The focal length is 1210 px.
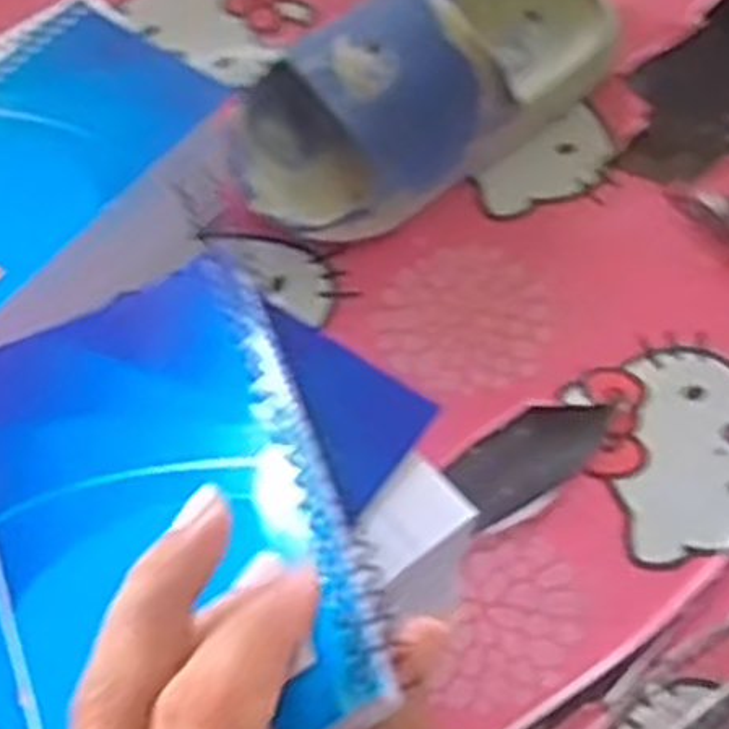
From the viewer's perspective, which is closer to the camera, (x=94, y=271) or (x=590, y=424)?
(x=94, y=271)

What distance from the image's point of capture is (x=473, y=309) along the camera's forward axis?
46.2cm

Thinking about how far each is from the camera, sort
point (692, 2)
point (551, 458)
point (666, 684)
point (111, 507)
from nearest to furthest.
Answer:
point (111, 507), point (666, 684), point (551, 458), point (692, 2)

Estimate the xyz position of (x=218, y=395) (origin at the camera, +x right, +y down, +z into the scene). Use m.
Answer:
(-0.035, 0.007, 0.290)

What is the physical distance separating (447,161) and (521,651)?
18.1 centimetres

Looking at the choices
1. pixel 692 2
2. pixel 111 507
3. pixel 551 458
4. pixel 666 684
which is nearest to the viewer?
pixel 111 507

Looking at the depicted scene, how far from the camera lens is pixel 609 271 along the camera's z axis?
47.4 centimetres

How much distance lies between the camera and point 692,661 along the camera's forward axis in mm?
394

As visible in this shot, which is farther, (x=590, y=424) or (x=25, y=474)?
(x=590, y=424)

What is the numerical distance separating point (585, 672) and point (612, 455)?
7.9 centimetres

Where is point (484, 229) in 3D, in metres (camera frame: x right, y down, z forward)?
(0.047, -0.053, 0.482)

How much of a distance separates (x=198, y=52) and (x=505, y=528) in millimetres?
252

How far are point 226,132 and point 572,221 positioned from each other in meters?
0.14

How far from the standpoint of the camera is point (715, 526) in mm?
420

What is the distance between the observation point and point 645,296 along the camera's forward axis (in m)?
0.47

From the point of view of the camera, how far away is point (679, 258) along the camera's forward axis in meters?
0.48

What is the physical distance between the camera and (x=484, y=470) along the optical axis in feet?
1.41

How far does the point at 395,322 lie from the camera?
457mm

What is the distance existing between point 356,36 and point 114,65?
9.3cm

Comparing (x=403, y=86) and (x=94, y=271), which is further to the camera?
(x=403, y=86)

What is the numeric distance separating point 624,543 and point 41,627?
0.704ft

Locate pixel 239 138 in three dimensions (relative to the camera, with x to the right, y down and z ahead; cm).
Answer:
(-4.9, -8.8, 46.6)

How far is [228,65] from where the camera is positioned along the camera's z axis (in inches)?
20.45
